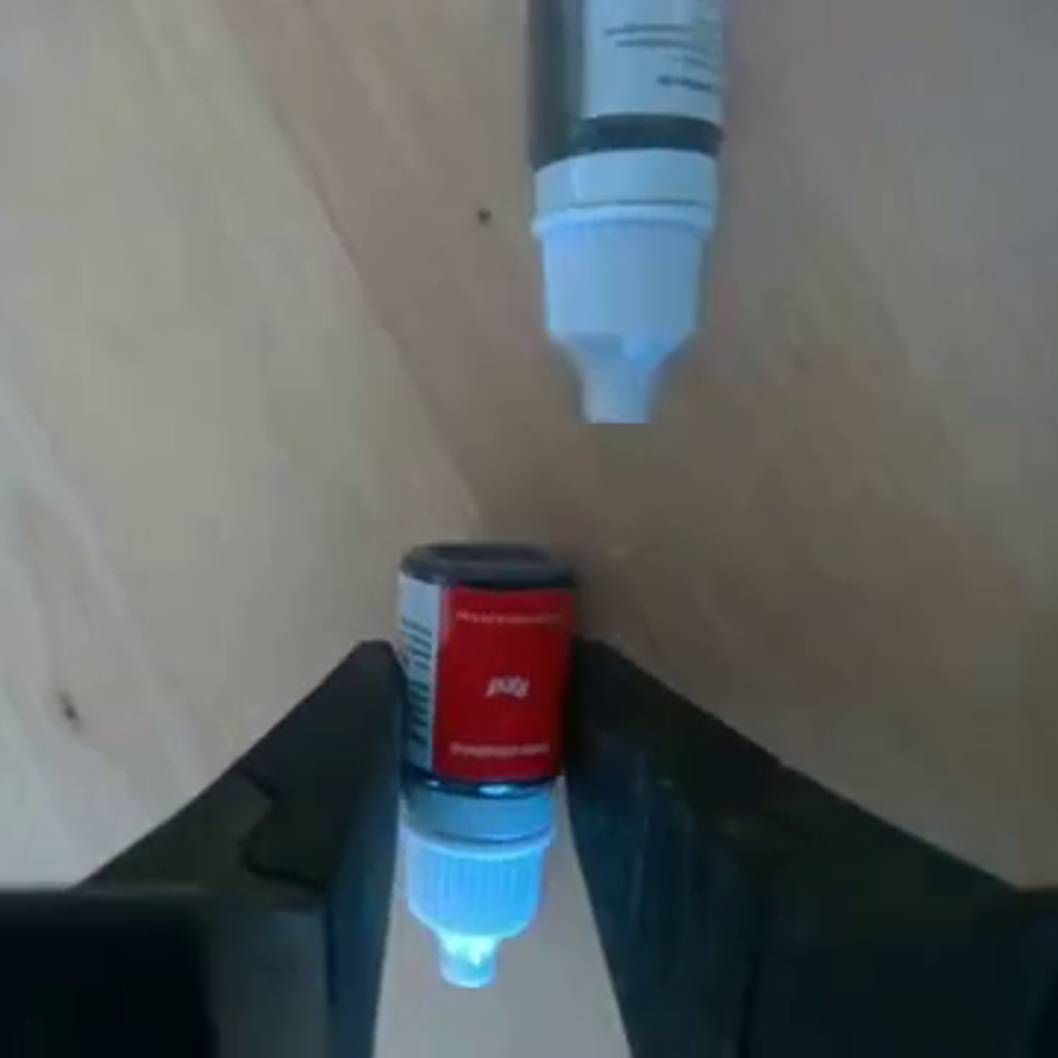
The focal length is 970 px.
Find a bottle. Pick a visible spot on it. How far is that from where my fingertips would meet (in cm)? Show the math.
Where the fingertips would meet: at (499, 690), depth: about 10.9 cm
Bottle: at (627, 54), depth: about 8.2 cm
Ahead = object depth - fingertip depth = 8.2 - 10.9 = -2.7 cm
Right of the fingertips: about 0.8 cm
Down from the fingertips: about -5.9 cm
Distance = sqrt(ahead^2 + right^2 + down^2) = sqrt((-2.7)^2 + 0.8^2 + (-5.9)^2) = 6.5 cm
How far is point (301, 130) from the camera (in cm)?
10.9
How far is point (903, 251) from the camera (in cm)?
9.2
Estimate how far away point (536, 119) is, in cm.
8.8
